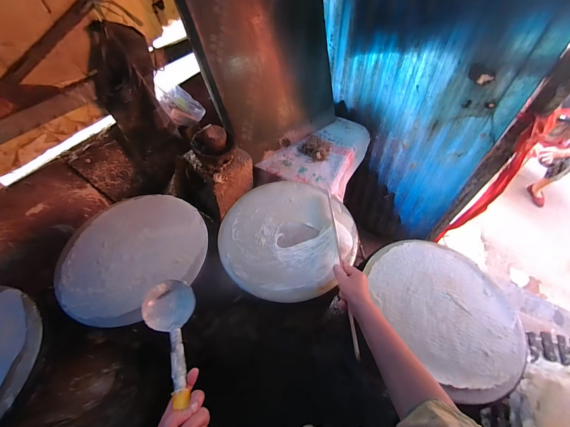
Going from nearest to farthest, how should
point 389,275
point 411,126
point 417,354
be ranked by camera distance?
point 417,354 → point 389,275 → point 411,126

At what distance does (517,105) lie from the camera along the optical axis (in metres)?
0.807

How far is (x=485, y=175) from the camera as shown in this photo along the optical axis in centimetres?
105.1

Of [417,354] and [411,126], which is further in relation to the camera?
[411,126]

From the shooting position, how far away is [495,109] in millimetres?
846

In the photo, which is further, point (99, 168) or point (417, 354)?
point (99, 168)

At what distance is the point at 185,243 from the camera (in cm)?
69.8

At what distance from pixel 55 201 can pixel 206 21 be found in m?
0.751

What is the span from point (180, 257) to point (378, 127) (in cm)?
99.3

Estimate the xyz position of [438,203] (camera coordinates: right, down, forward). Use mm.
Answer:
(740, -49, 1245)

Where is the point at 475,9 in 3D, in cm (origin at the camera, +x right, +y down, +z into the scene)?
(52.2, -55.9, 70.5)

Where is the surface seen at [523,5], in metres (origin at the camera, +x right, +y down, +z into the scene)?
(0.607, -0.530, 0.655)

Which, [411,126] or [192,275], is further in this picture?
[411,126]

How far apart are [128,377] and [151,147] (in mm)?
832

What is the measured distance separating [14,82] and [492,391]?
1286 millimetres

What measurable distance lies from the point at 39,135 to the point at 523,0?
134.1 cm

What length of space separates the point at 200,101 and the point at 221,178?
1.209 feet

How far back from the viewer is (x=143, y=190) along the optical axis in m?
1.060

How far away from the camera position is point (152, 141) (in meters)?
0.879

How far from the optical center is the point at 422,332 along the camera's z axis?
1.943ft

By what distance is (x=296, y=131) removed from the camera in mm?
1113

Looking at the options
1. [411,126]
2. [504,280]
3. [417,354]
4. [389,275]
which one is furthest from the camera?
[504,280]

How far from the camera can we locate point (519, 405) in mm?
605
